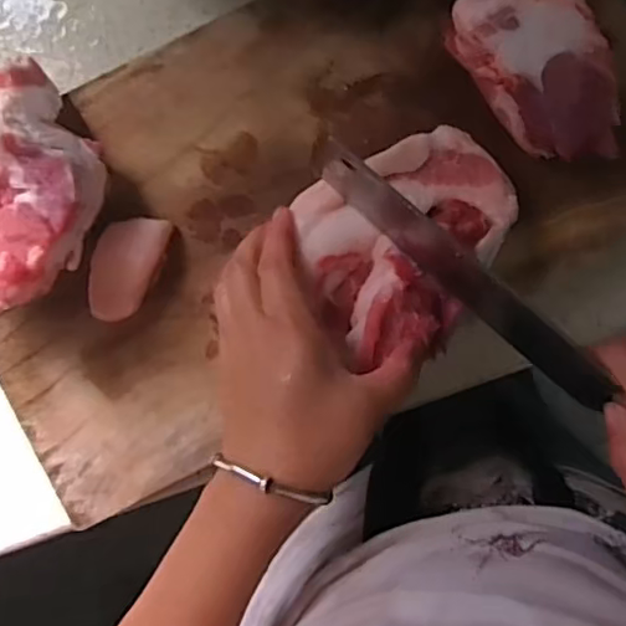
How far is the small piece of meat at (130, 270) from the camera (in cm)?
41.3
